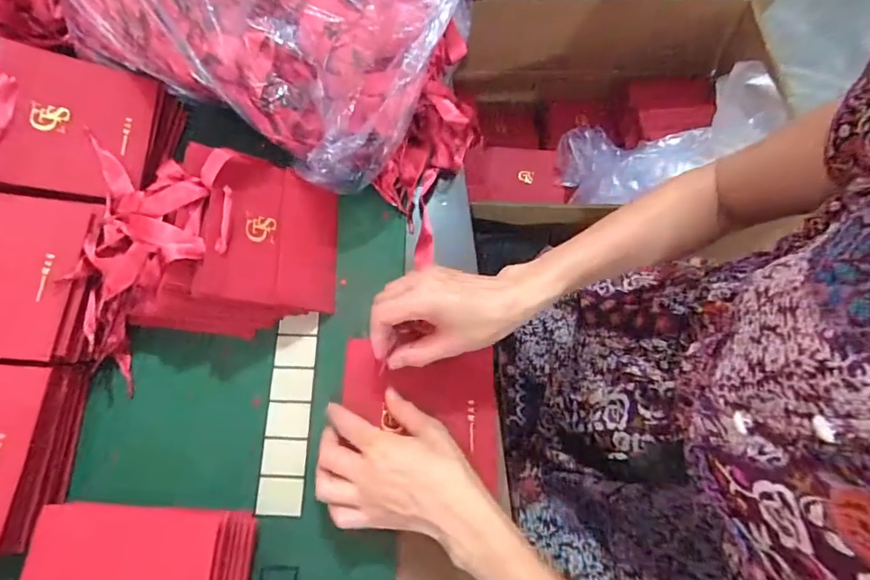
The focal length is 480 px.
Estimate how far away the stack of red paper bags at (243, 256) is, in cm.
46.0
